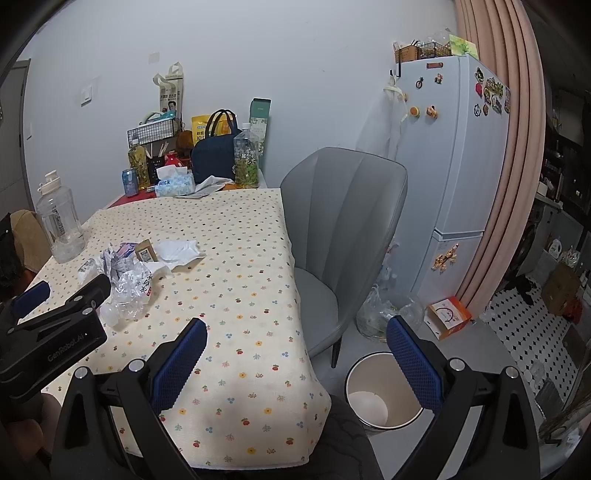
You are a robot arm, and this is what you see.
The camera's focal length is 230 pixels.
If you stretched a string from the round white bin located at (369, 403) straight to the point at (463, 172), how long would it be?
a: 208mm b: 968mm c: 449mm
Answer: b: 968mm
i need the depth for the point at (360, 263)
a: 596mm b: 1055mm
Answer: a: 596mm
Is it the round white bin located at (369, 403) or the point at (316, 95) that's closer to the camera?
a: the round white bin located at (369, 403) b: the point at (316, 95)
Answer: a: the round white bin located at (369, 403)
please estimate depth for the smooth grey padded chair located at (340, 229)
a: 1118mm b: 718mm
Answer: b: 718mm
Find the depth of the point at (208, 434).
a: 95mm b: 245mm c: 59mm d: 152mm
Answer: d: 152mm
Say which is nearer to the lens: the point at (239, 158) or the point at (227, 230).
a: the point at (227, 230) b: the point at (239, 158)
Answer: a: the point at (227, 230)
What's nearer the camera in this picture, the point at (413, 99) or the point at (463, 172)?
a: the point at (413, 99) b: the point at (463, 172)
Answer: b: the point at (463, 172)
